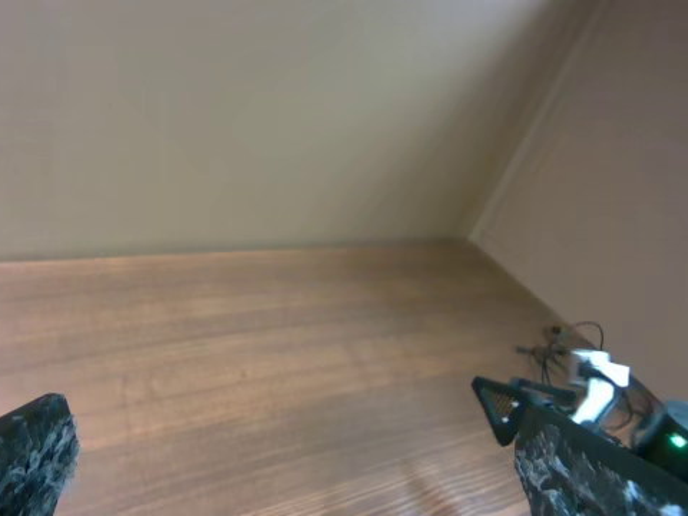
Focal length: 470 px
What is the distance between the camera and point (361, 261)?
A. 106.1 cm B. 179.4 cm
A

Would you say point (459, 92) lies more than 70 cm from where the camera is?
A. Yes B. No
A

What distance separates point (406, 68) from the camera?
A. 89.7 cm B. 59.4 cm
A

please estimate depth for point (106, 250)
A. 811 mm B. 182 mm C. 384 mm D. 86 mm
A

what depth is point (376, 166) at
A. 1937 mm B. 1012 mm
B

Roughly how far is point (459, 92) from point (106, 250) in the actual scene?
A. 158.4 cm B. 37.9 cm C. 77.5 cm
C

